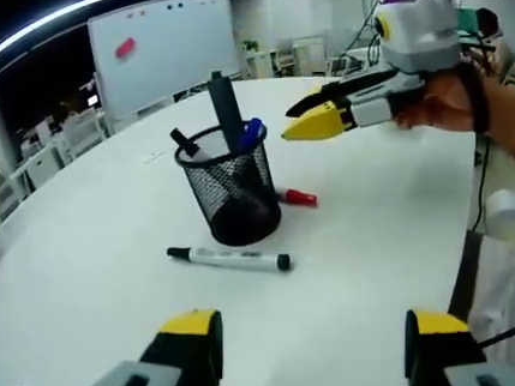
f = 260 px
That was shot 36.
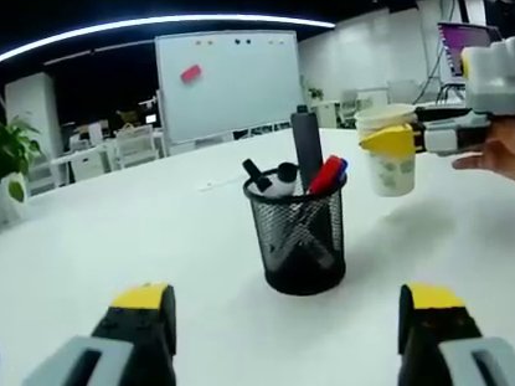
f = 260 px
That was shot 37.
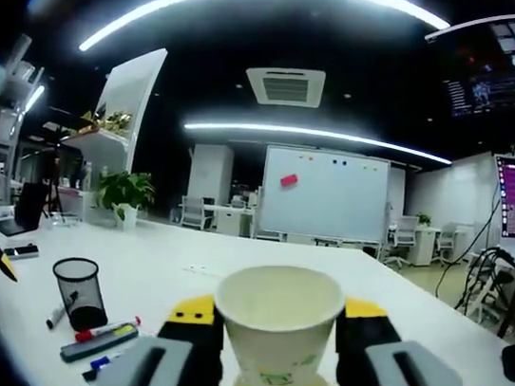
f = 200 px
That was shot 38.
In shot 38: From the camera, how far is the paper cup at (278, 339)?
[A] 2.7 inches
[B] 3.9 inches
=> [A] 2.7 inches
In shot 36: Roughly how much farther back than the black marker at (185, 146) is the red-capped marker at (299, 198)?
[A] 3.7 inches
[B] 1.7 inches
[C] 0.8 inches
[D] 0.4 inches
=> [B] 1.7 inches
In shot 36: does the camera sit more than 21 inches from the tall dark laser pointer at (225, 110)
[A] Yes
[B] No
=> [B] No
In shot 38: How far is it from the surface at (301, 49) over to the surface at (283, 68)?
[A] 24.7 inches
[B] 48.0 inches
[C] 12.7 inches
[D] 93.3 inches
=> [C] 12.7 inches
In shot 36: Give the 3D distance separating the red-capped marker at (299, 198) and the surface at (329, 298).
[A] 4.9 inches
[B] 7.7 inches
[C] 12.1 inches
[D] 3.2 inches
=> [A] 4.9 inches
